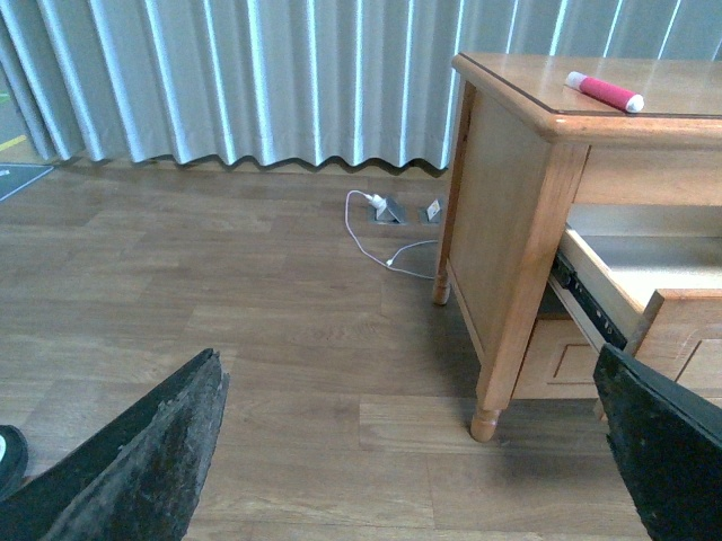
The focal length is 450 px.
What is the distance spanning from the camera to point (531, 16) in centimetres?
132.6

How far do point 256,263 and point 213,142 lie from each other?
27.80 inches

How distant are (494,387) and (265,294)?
0.580m

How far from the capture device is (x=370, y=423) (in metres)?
0.737

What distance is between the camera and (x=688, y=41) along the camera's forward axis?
1312 mm

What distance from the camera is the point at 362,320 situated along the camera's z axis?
958mm

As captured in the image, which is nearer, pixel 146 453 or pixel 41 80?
pixel 146 453

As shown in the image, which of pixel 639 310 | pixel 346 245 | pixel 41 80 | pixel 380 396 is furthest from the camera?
pixel 41 80

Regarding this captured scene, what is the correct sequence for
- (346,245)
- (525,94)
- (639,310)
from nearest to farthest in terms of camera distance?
(639,310) < (525,94) < (346,245)

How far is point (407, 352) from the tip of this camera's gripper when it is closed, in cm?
79.4

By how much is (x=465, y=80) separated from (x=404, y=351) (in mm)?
495

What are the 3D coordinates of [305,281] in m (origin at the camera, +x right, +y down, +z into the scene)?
(-0.132, 0.009, 1.076)

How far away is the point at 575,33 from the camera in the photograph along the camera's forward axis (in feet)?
4.386

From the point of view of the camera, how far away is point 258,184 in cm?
154.6

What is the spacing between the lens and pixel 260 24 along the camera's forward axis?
1.370 meters

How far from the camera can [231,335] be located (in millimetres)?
911

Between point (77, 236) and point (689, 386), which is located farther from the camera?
point (77, 236)

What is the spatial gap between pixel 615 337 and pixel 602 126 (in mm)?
190

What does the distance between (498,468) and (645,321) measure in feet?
1.341

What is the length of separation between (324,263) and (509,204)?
2.165 feet

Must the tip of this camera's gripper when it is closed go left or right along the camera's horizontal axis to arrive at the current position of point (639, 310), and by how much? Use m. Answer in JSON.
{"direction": "right", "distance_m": 0.220}

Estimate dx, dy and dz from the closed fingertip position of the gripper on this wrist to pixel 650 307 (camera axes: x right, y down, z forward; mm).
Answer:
(212, 4, 240)

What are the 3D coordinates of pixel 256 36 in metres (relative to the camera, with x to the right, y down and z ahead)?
(-0.319, -0.741, 1.374)

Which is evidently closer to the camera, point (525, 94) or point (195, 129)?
point (525, 94)

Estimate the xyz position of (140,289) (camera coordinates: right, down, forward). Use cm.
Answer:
(-50.5, 2.7, 102.8)

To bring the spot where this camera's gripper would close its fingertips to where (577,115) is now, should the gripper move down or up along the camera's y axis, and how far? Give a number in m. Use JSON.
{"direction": "up", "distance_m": 0.165}

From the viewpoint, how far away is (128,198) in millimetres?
1423
